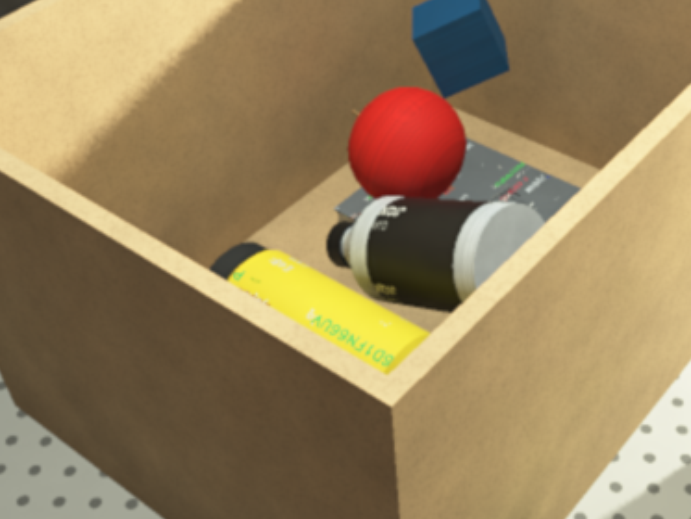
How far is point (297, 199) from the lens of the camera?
740 mm

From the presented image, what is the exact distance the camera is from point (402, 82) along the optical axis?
2.564 feet

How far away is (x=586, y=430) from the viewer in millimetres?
497

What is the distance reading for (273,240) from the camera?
71.3cm

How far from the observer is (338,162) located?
0.76 m

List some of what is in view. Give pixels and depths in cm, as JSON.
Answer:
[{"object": "bottle", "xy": [430, 247], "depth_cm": 56.5}, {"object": "cube", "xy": [460, 39], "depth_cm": 64.4}]

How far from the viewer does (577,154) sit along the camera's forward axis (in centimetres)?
75.0

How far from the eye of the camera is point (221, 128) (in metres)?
0.65

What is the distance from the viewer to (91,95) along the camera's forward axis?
56.4 centimetres
